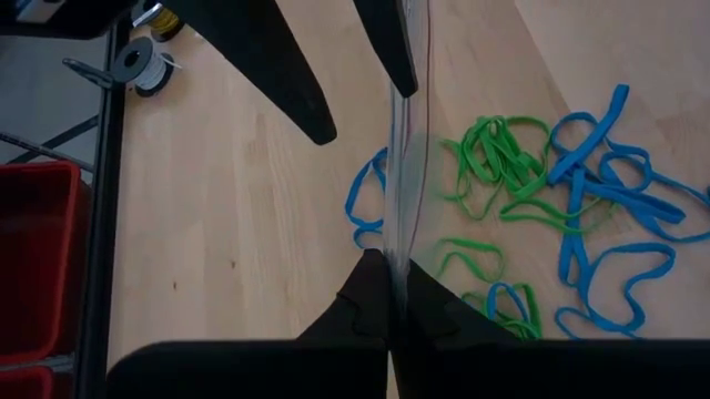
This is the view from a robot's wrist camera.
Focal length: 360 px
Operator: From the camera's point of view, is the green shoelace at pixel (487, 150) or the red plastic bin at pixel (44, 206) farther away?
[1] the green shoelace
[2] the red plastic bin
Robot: [2] the red plastic bin
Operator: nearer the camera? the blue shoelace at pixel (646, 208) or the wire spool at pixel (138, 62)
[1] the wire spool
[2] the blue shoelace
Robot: [2] the blue shoelace
